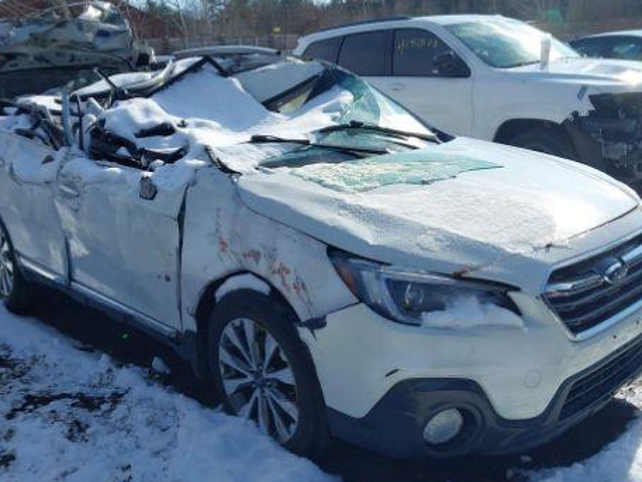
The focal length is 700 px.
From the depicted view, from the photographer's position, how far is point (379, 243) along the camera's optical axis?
260cm

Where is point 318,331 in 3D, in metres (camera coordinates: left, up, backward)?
(0.01, -0.34, -2.62)

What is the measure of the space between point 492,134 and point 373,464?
4.59m

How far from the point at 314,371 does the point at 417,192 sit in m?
0.92

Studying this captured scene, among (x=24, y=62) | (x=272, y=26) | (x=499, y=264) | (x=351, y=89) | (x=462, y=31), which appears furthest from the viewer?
(x=272, y=26)

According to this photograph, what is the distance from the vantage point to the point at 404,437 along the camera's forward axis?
8.25 ft

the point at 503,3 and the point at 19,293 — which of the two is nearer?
the point at 19,293

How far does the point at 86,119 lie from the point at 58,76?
1712mm

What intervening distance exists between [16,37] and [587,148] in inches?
183

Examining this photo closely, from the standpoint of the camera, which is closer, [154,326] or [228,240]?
[228,240]

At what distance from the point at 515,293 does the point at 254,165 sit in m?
1.40

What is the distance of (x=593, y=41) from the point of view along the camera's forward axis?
10.1 m

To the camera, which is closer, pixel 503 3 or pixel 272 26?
pixel 272 26

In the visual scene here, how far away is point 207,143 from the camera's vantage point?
3623 millimetres

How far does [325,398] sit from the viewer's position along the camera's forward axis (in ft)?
8.77

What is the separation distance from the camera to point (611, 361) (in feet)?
9.01

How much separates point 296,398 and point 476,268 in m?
0.91

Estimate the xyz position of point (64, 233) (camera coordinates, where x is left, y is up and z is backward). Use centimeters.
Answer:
(149, 4, -416)

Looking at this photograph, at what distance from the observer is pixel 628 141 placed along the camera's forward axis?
6146mm

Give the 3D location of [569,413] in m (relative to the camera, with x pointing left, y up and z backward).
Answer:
(-0.96, -0.67, -2.65)

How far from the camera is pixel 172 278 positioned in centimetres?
335

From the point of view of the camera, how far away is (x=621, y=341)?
9.06 feet

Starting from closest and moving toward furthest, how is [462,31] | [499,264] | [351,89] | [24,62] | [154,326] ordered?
[499,264], [154,326], [351,89], [24,62], [462,31]
